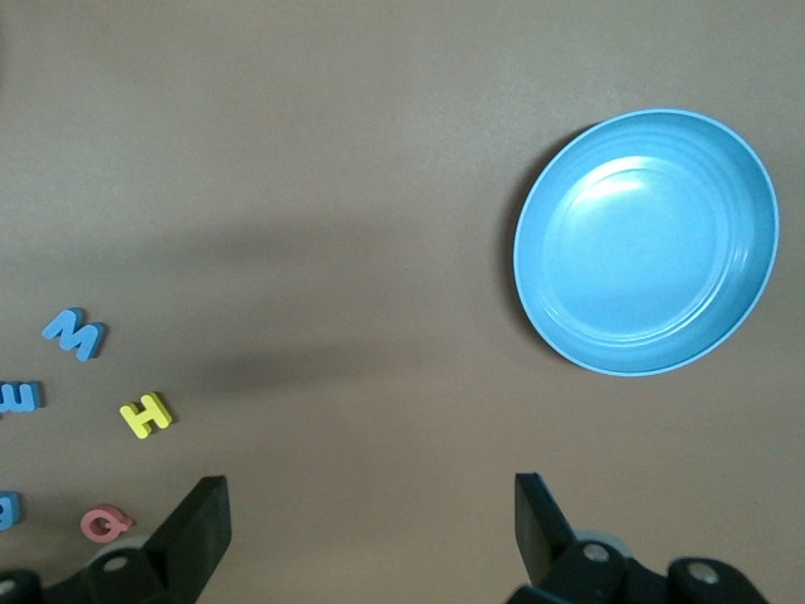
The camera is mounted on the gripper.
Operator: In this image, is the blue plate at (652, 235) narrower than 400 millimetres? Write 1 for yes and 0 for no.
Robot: 1
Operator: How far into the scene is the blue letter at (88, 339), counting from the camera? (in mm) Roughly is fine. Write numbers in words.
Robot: Three hundred seventy-seven millimetres.
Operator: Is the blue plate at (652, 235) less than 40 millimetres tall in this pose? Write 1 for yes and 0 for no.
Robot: 1
